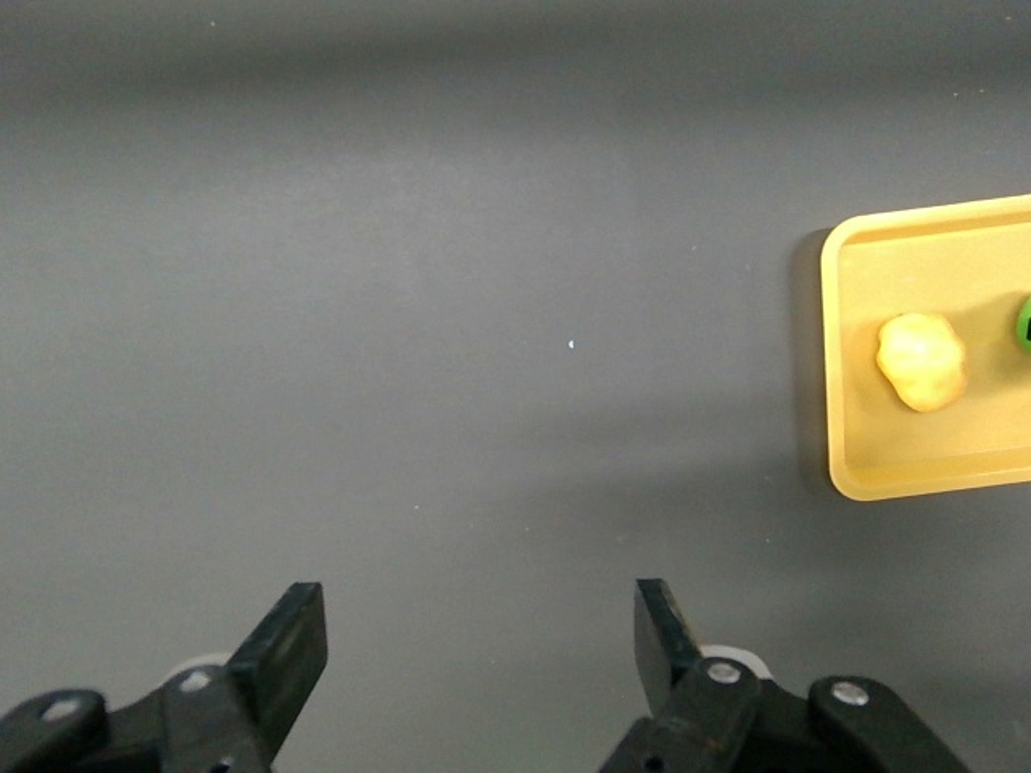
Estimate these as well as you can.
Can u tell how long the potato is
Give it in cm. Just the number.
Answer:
8.9
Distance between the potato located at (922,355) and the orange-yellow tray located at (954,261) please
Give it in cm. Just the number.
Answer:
11.1
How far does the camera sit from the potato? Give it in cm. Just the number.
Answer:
54.2
